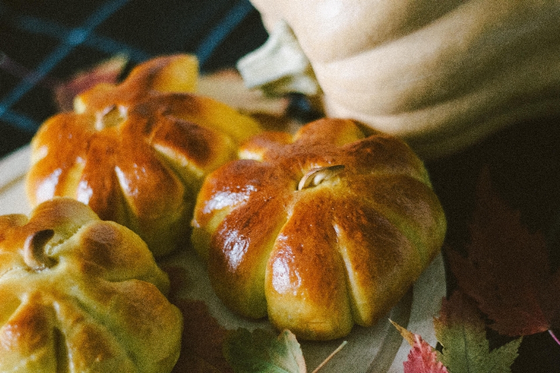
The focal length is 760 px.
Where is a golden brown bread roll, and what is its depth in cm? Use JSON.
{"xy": [318, 227], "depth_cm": 24.0}
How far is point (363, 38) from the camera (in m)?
0.261
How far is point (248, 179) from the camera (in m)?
0.259
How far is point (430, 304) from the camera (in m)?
0.255
